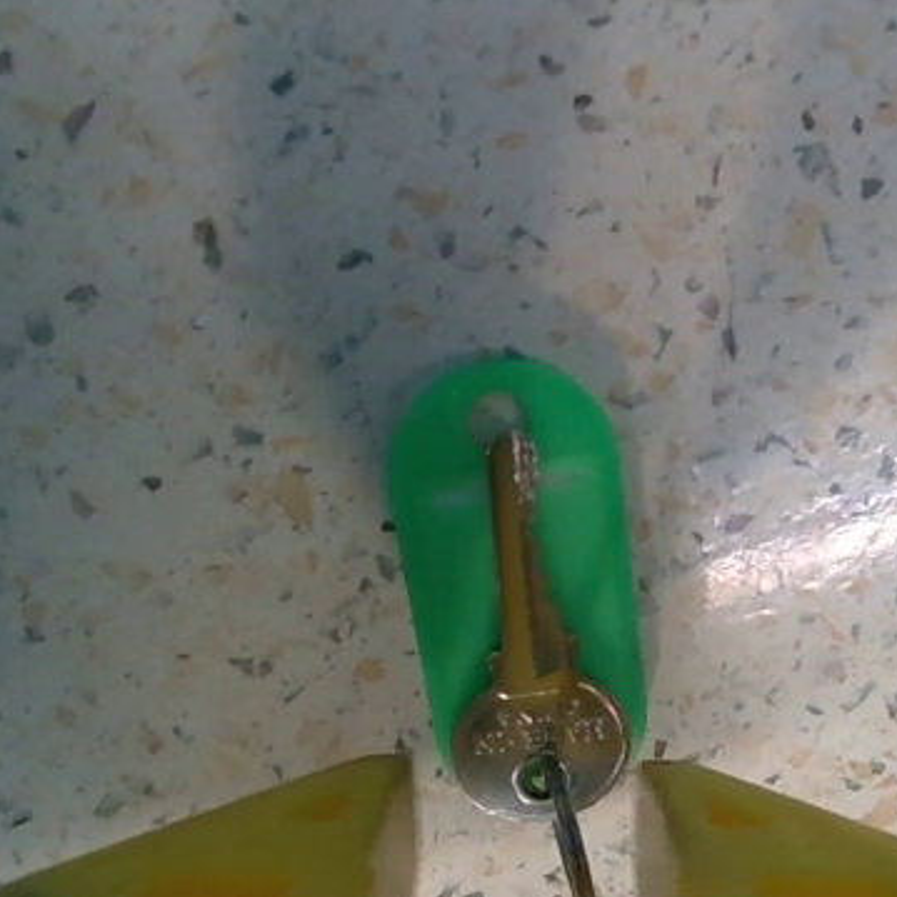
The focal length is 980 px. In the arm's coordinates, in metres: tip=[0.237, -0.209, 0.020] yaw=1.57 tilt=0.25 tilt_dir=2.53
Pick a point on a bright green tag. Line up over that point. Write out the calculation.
Bright green tag: at (595, 568)
Going straight down, the gripper lands at: (517, 778)
Gap right in the image ≈ 0.008 m
Gap up in the image ≈ 0.021 m
Image right, in the arm's axes = (cos(yaw), sin(yaw)) = (cos(1.57), sin(1.57)) = (0.001, 1.000)
Image up, in the arm's axes = (-sin(yaw), cos(yaw)) = (-1.000, 0.001)
Move = gap right * image right + gap up * image up = 0.008 * (0.001, 1.000) + 0.021 * (-1.000, 0.001) = (-0.021, 0.008) m
Goal = tip + move = (0.237, -0.209) + (-0.021, 0.008) = (0.216, -0.201) m
Length of the move = sqrt((-0.021)^2 + 0.008^2) = 0.022 m
Lined up before moving (within 0.02 m)? 0.022 >= 0.02, so no
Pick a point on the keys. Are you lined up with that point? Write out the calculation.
Keys: at (525, 718)
Going straight down, the gripper lands at: (517, 778)
Gap right in the image ≈ 0.001 m
Gap up in the image ≈ 0.007 m
Image right, in the arm's axes = (cos(yaw), sin(yaw)) = (cos(1.57), sin(1.57)) = (0.001, 1.000)
Image up, in the arm's axes = (-sin(yaw), cos(yaw)) = (-1.000, 0.001)
Move = gap right * image right + gap up * image up = 0.001 * (0.001, 1.000) + 0.007 * (-1.000, 0.001) = (-0.007, 0.001) m
Goal = tip + move = (0.237, -0.209) + (-0.007, 0.001) = (0.230, -0.208) m
Length of the move = sqrt((-0.007)^2 + 0.001^2) = 0.007 m
Lined up (within 0.02 m)? 0.007 < 0.02, so yes
